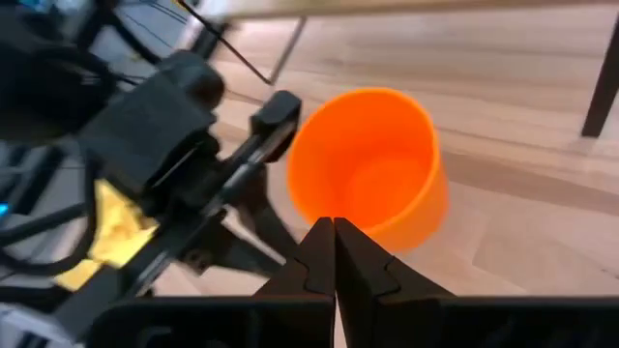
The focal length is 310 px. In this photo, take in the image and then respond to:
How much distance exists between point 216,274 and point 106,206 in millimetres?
271

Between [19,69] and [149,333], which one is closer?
[149,333]

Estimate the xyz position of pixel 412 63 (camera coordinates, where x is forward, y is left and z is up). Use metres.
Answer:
(0.378, -0.126, 0.136)

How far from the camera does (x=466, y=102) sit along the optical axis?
32.3 centimetres

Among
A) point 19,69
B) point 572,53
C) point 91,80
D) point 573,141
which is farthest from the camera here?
point 572,53

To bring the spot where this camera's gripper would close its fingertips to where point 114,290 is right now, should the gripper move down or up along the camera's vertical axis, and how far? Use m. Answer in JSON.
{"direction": "down", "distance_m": 0.037}

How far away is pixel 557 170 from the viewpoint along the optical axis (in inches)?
10.23

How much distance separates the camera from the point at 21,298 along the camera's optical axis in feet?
1.76

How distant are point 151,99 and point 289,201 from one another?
268mm

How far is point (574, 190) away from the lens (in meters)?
0.25

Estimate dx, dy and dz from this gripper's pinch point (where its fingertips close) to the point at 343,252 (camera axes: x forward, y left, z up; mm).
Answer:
(-26, 1, -2)

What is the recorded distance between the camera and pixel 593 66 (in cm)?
27.4

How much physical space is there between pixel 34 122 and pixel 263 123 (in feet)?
0.39

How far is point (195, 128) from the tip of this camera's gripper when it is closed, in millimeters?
88

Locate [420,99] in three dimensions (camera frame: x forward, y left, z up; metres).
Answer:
(0.354, -0.127, 0.087)

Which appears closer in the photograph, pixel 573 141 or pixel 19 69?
pixel 19 69

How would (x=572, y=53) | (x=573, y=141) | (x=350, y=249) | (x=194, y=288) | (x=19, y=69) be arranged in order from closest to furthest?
(x=350, y=249)
(x=19, y=69)
(x=573, y=141)
(x=572, y=53)
(x=194, y=288)

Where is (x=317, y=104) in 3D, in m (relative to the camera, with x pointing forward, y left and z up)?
(0.436, -0.014, 0.098)

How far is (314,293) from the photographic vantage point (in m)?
0.06

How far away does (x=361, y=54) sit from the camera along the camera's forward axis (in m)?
0.43

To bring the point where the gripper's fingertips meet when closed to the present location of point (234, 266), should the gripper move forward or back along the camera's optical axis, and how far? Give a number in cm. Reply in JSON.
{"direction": "forward", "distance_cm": 7.6}

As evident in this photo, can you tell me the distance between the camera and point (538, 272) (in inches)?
9.52

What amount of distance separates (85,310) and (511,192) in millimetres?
311

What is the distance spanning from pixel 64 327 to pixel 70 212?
512mm

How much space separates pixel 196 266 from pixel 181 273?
12.43 inches

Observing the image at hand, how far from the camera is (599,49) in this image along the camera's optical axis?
0.28 m

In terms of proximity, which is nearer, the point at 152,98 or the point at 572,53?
the point at 152,98
